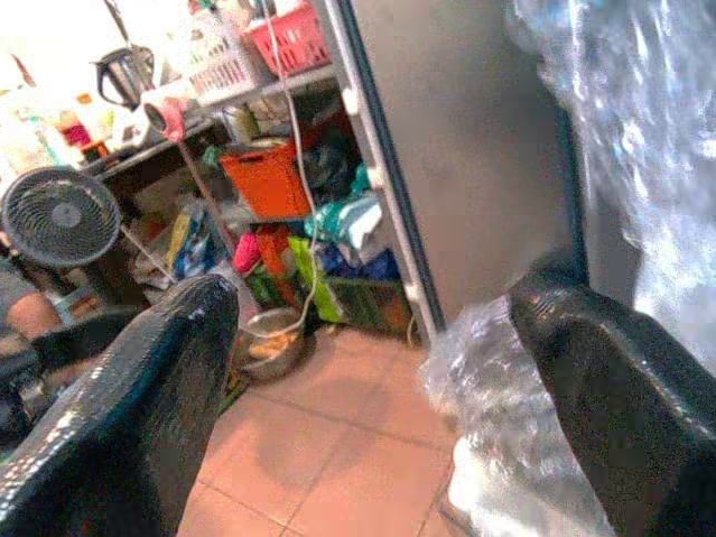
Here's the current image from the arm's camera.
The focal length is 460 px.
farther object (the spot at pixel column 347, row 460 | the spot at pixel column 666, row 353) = spot at pixel column 347, row 460
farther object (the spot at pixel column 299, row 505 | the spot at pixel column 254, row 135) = spot at pixel column 254, row 135
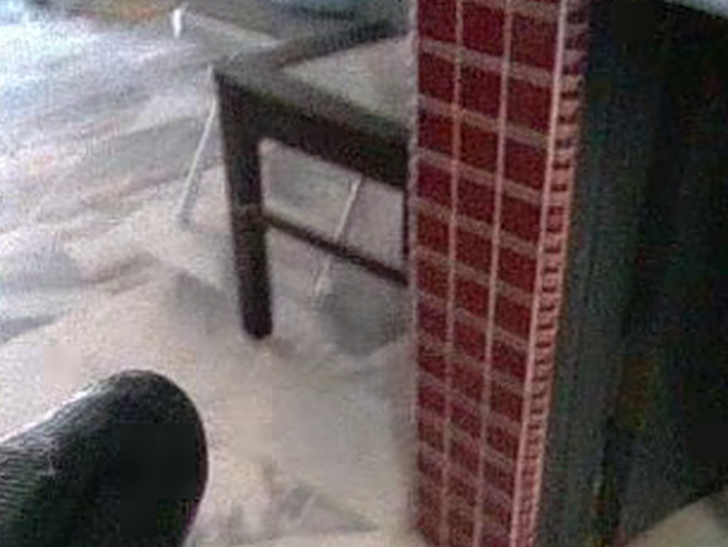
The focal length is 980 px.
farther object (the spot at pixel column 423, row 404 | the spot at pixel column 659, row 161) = spot at pixel column 423, row 404
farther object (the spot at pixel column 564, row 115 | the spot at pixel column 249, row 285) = spot at pixel column 249, row 285
